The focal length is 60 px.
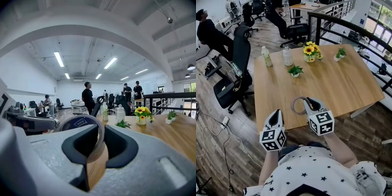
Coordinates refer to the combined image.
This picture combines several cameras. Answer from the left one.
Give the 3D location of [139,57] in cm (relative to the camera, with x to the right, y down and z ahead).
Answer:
(272.9, -274.9, 285.8)

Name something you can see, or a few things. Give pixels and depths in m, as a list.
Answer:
- roll (81,124): 0.130 m

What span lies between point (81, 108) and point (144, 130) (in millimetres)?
1959

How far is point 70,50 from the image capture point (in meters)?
2.257

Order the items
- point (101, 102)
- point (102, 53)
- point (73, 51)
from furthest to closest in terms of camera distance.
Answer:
point (102, 53) > point (73, 51) > point (101, 102)

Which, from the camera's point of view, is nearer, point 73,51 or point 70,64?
point 73,51

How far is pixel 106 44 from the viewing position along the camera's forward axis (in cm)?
223.8

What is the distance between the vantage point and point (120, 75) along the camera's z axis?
226.52 inches

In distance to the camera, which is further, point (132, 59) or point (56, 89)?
point (56, 89)

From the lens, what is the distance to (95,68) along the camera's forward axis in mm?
4627

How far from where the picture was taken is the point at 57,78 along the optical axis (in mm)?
5245

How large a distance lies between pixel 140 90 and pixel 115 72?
133.17 inches

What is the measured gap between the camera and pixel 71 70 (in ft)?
14.505

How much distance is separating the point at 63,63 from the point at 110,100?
3.158m

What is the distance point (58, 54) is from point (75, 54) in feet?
3.882

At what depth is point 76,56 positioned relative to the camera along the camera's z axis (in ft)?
9.238

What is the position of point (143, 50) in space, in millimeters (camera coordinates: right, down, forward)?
(1160, -1236, 972)

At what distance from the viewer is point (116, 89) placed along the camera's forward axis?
584.8 centimetres
